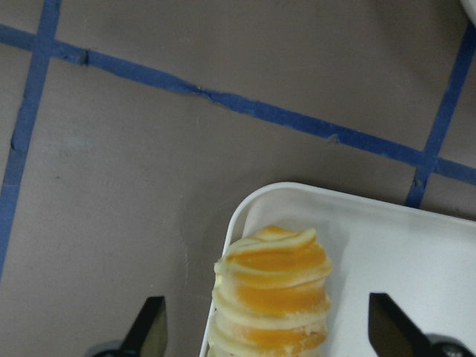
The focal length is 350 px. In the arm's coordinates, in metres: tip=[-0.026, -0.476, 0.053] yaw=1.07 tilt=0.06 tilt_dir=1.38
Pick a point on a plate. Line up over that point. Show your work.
Plate: pixel (413, 254)
Going straight down, the gripper lands at: (263, 295)
Offset right in the image ≈ 0.100 m
Offset up in the image ≈ 0.002 m
Image right, in the arm's axes = (cos(yaw), sin(yaw)) = (cos(1.07), sin(1.07)) = (0.480, 0.877)
Image up, in the arm's axes = (-sin(yaw), cos(yaw)) = (-0.877, 0.480)
Move = offset right × image right + offset up × image up = 0.100 × (0.480, 0.877) + 0.002 × (-0.877, 0.480) = (0.046, 0.089) m
Goal = tip + move = (-0.026, -0.476) + (0.046, 0.089) = (0.020, -0.387) m
Distance to move = √(0.046² + 0.089²) = 0.100 m
Already lined up (within 0.02 m)? 0.100 ≥ 0.02, so no
